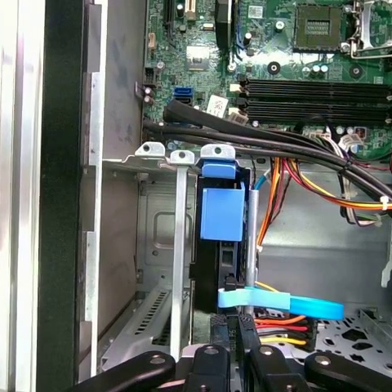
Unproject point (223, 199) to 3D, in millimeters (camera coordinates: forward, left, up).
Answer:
(163, -14, -2)

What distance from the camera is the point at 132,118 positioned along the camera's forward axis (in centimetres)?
28.4

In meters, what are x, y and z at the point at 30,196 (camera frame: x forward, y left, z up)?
(0.340, 0.170, 0.000)

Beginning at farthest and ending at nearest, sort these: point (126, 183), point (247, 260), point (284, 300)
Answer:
point (126, 183), point (247, 260), point (284, 300)

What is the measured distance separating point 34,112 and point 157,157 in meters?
0.23

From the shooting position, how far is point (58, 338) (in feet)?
0.51

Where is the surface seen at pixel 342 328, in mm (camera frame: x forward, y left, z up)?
(277, -130, -117)

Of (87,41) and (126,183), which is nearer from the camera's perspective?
(87,41)

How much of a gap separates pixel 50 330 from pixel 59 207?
0.193 feet

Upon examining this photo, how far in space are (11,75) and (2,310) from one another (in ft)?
0.80

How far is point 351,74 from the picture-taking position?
11.31 inches

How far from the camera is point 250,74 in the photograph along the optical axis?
0.973 ft

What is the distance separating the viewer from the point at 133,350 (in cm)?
19.5

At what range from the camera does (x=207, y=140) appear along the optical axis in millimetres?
235

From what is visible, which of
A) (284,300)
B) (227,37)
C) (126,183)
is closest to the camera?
(284,300)

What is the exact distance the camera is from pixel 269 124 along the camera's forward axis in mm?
292

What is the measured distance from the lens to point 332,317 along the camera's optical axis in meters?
0.16

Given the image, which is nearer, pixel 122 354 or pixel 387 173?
pixel 122 354

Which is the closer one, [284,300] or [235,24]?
[284,300]

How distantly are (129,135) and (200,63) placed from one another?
0.316 feet

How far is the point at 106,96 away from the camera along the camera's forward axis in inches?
8.84

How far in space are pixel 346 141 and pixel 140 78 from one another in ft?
0.64

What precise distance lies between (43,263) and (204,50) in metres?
0.24
